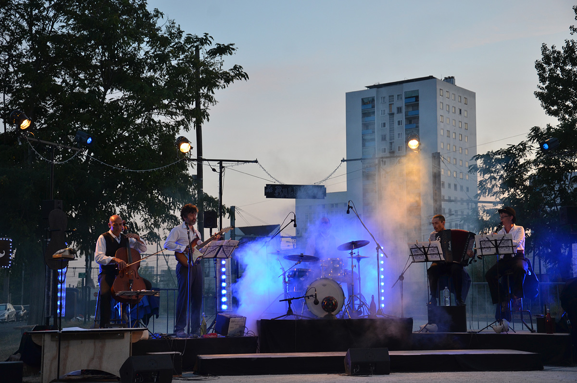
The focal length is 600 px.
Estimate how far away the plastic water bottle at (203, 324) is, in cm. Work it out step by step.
Opposite edges: (203, 312), (203, 335)
True size ≈ 29.8 cm
Apparent size = 335 − 312 = 23 px
Depth = focal length × true size ÷ apparent size = 600 × 29.8 ÷ 23 = 777.4 cm
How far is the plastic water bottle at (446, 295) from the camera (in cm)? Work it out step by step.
Opposite edges: (445, 286), (447, 306)
True size ≈ 30.6 cm
Apparent size = √((447 − 445)² + (306 − 286)²) = 20 px
Depth = focal length × true size ÷ apparent size = 600 × 30.6 ÷ 20 = 918.0 cm
